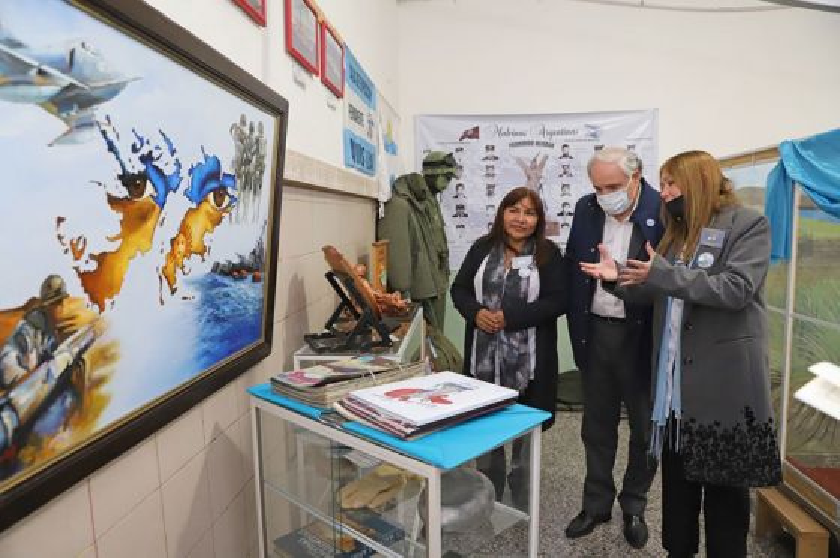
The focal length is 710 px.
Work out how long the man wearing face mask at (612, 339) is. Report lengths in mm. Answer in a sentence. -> Judging from the image, the man wearing face mask at (612, 339) is about 1712 millimetres long.
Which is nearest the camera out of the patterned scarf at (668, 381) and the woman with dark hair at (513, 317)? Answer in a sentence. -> The nearer to the camera, of the patterned scarf at (668, 381) and the woman with dark hair at (513, 317), is the patterned scarf.
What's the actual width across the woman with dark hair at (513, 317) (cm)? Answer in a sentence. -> Measured across, the woman with dark hair at (513, 317) comes to 44.8 centimetres.
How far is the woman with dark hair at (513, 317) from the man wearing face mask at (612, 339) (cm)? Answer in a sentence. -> A string stretched from the woman with dark hair at (513, 317) to the man wearing face mask at (612, 339) would measure 43.0 centimetres.
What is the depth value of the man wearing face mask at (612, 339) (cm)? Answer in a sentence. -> The estimated depth of the man wearing face mask at (612, 339) from the camera is 298.9 centimetres.
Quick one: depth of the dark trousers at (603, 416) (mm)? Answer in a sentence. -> From the viewpoint of this photo, the dark trousers at (603, 416) is 3112 millimetres away.
